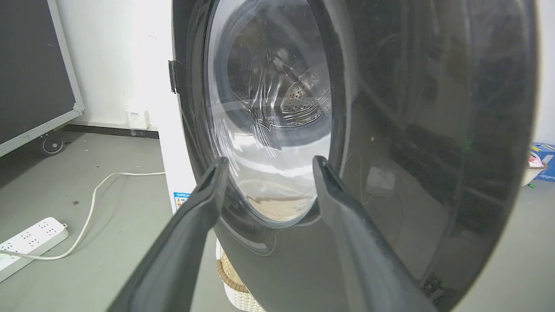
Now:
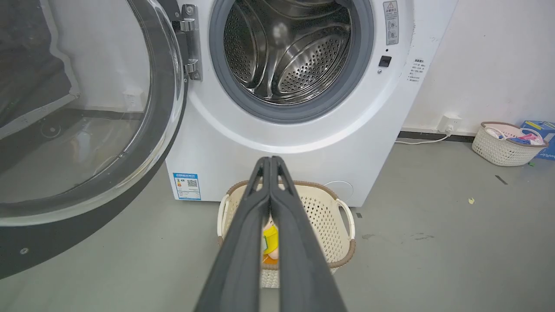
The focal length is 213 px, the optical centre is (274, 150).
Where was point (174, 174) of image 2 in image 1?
[175, 193]
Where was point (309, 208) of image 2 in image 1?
hidden
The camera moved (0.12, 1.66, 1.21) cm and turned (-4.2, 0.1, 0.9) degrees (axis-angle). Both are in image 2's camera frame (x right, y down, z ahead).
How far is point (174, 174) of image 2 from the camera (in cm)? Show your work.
Same point in image 1: (175, 193)
Lens distortion: small
Without the rotation = (175, 193) rotated by (4.2, -0.1, -0.9) degrees = (176, 179)
Parallax in y = 179 - 174 = 5 px, too small to triangulate
Depth by eye ≈ 59.4 cm
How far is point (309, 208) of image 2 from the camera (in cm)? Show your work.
Same point in image 1: hidden, so can't triangulate
Depth by eye ≈ 63.2 cm
